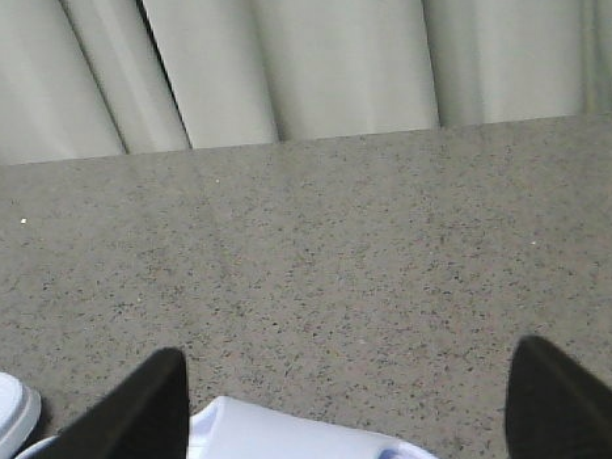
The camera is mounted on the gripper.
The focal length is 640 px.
how far away is the point at column 49, row 335 from the camera in this shot
(a) 474 mm (b) 911 mm (c) 1753 mm
Answer:
(a) 474 mm
When you look at this picture and think about how far things are from the camera, which would you say is nearer, the point at column 393, row 329 or the point at column 568, row 386?
(a) the point at column 568, row 386 (b) the point at column 393, row 329
Answer:
(a) the point at column 568, row 386
The point at column 510, row 340 or the point at column 110, row 93, which one's closer?
(a) the point at column 510, row 340 (b) the point at column 110, row 93
Answer:
(a) the point at column 510, row 340
